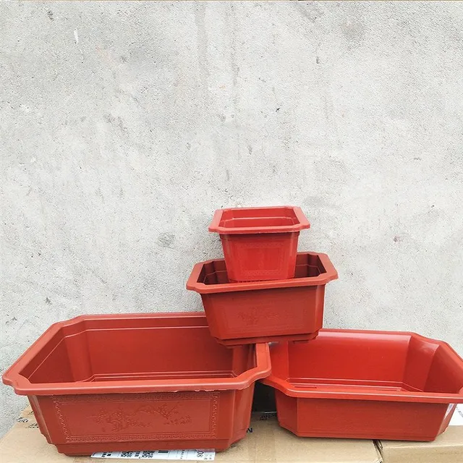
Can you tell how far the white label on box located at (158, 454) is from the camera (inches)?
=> Looks like 35.2 inches.
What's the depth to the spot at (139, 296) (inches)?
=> Estimated at 42.8 inches.
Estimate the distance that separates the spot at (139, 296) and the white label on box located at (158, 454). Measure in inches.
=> They're about 11.5 inches apart.
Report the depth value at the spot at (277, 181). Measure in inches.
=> Around 40.9 inches.
